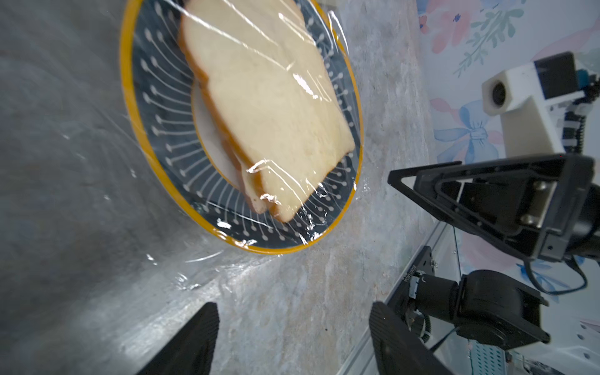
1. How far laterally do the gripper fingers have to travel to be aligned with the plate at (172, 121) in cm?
6.9 centimetres to the left
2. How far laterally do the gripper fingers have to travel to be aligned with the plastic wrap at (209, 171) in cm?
5.4 centimetres to the left
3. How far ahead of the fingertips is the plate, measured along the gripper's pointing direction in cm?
5.8 centimetres
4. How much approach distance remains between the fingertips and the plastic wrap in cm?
6.1 centimetres
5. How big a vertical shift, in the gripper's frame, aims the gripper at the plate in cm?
6.7 centimetres up
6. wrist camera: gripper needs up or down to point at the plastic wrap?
up
